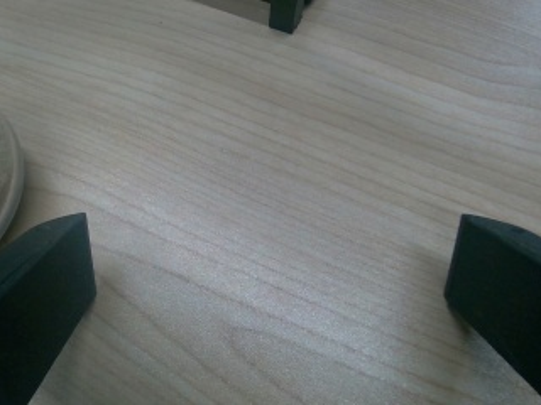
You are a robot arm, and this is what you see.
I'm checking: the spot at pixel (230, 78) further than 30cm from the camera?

nope

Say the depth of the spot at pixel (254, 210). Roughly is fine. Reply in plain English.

Somewhere near 15cm.

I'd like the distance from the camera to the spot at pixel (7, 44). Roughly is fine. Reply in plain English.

It's 18cm away.

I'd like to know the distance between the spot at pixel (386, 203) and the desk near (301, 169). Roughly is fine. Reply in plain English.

4cm or so.

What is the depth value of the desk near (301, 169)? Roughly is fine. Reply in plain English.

The depth is 16cm.

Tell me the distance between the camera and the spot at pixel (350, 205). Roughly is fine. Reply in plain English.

That's 15cm.

